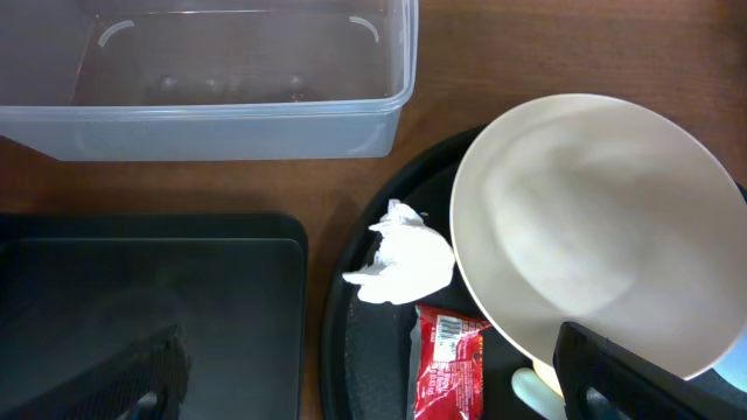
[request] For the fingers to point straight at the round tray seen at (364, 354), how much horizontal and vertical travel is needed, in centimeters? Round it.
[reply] Go 1 cm left and 14 cm down.
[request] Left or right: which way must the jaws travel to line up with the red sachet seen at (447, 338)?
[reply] Going by the photo, right.
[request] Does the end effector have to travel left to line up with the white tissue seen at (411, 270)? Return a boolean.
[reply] false
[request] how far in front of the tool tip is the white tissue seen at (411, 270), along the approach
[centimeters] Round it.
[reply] Close to 14 cm.
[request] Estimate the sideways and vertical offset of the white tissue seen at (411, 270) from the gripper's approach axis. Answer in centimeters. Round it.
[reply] It's 3 cm right and 8 cm down in the gripper's frame.
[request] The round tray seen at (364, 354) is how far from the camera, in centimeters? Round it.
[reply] Roughly 27 cm from the viewpoint.
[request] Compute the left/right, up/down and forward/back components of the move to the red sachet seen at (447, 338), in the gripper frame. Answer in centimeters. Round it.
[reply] Measured from the fingertips in the gripper frame, the red sachet seen at (447, 338) lies 5 cm right, 12 cm down and 13 cm forward.
